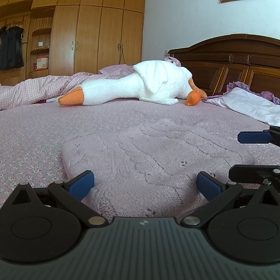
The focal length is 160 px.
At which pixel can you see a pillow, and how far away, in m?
(259, 110), 0.710 m

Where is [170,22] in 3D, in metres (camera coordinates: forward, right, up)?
(1.895, 0.438, 1.717)

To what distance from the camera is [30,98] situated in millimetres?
734

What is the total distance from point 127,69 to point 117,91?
2.112 ft

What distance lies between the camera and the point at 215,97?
3.218 ft

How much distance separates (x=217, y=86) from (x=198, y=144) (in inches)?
51.61

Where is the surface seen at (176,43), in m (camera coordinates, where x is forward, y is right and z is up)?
(1.899, 0.492, 1.319)

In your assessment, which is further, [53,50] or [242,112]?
[53,50]

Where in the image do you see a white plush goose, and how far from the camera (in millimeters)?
(141,88), 867 millimeters

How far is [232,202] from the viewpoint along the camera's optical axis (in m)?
0.073

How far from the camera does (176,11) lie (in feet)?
5.612

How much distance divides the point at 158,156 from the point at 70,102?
0.599m

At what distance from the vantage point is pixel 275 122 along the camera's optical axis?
57.7cm

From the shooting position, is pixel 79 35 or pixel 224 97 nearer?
pixel 224 97

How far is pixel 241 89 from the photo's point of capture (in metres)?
1.005

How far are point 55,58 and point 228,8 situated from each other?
8.364 feet

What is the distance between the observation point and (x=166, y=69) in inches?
35.49

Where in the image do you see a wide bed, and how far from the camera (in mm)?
[16,151], 267 mm

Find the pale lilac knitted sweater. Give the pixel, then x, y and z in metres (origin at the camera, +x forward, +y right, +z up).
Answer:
[145,159], at (0.183, 0.006, -0.022)

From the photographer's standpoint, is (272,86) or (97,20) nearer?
(272,86)

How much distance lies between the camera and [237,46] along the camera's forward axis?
1.075 meters

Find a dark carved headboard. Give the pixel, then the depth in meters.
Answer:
[252, 64], 1.008 meters
